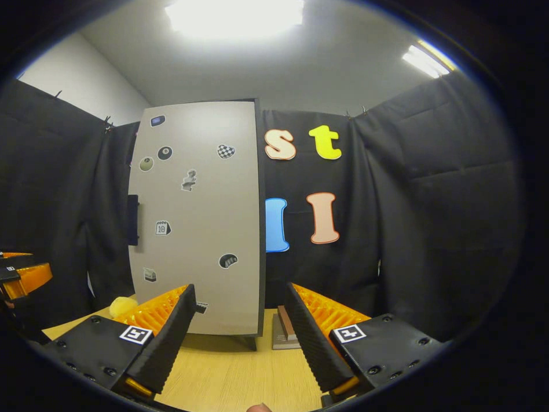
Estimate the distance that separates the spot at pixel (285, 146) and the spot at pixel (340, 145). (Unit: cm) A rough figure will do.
roughly 30 centimeters
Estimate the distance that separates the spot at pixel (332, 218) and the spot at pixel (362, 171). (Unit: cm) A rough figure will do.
roughly 30 centimeters
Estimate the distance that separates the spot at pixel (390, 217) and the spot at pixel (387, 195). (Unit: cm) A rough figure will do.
roughly 11 centimeters
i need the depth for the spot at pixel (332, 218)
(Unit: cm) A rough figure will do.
Roughly 79 centimeters from the viewpoint.
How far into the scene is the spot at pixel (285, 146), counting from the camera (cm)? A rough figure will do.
About 78 centimeters from the camera.
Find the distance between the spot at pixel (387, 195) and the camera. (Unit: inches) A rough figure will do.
That's 30 inches.
